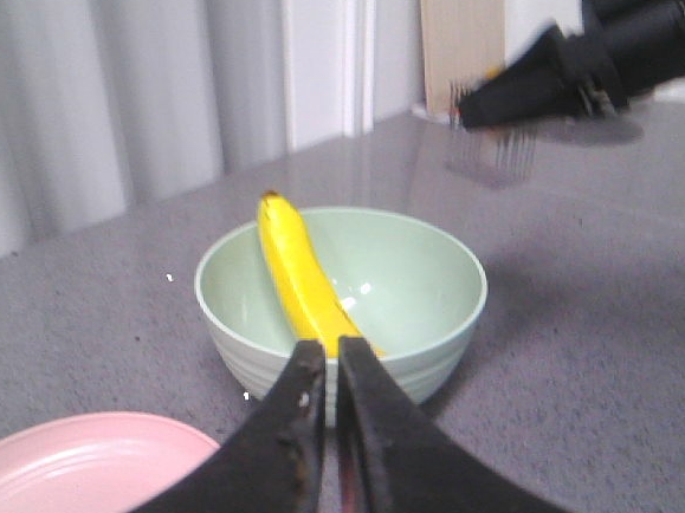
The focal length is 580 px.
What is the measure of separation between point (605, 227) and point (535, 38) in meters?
0.416

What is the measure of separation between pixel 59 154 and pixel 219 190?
0.630 ft

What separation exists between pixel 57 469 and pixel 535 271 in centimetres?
45.1

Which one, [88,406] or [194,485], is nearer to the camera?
[194,485]

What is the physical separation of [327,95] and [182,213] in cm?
33.1

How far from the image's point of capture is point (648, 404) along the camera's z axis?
43.1cm

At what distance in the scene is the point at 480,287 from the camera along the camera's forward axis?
0.383 m

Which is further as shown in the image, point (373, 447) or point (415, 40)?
point (415, 40)

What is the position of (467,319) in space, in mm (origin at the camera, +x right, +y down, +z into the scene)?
(75, 38, 350)

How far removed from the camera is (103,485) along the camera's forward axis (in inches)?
13.90

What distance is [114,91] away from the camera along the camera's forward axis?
66.2 centimetres

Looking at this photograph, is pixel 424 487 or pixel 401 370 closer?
pixel 424 487

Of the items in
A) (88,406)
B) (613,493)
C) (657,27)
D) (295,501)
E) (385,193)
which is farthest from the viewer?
(385,193)

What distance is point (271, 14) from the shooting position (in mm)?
783

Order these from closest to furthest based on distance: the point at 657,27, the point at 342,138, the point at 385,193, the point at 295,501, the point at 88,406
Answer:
the point at 295,501 → the point at 657,27 → the point at 88,406 → the point at 385,193 → the point at 342,138

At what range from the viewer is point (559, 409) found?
0.426m

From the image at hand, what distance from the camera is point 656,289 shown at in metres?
0.568

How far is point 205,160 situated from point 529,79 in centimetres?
53.8

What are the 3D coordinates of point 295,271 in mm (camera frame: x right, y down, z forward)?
(-35, 11, 432)

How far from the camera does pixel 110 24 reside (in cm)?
63.3

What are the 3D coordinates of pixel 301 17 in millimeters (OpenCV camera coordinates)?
(-58, -335, 810)

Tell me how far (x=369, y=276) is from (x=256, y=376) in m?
0.174

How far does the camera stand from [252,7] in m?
0.760
